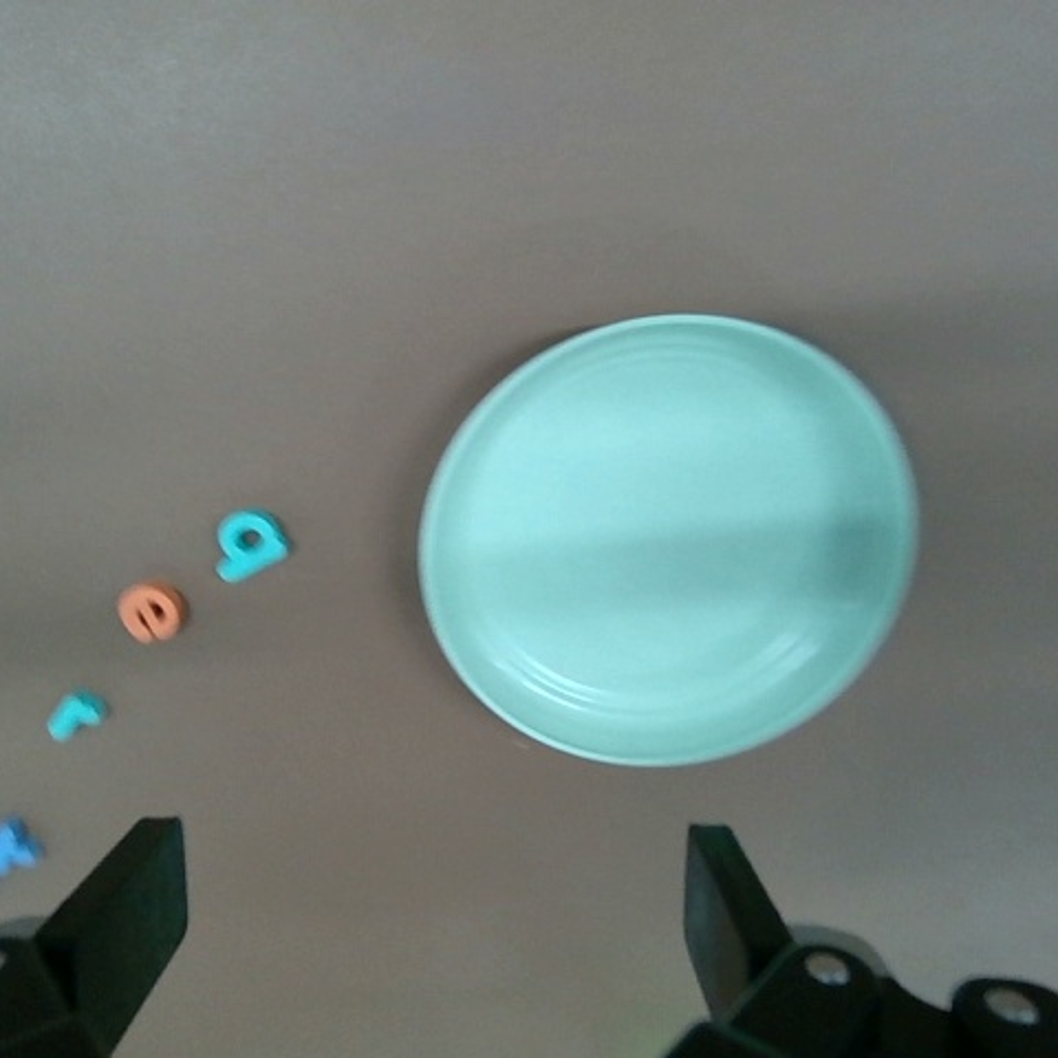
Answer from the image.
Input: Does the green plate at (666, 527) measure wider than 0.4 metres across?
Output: no
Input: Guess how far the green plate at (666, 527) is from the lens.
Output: about 36.6 centimetres
